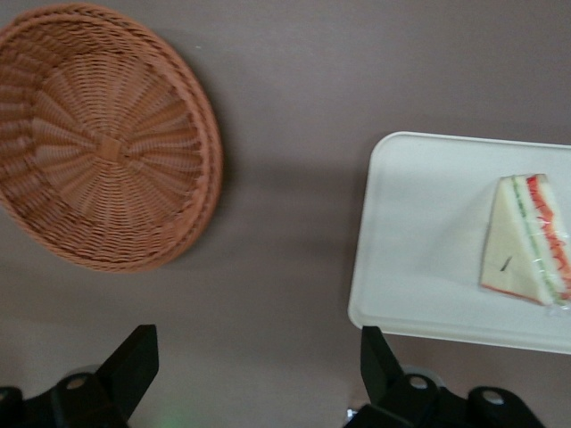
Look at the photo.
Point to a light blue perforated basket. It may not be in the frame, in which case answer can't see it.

can't see it

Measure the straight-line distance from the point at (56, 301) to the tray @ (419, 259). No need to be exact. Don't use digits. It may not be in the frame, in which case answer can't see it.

Five hundred thirty millimetres

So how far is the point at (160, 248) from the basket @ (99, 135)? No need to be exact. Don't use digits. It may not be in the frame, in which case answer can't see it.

One hundred fifty-six millimetres

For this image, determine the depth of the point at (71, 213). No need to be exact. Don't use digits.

Four hundred fifty-three millimetres

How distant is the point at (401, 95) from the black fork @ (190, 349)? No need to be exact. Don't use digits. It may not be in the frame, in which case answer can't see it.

can't see it

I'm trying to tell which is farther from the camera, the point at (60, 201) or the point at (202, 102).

The point at (60, 201)

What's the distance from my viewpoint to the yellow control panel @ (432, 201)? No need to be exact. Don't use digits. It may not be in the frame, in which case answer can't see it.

can't see it

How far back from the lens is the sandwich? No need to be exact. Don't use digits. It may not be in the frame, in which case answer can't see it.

Four hundred ten millimetres

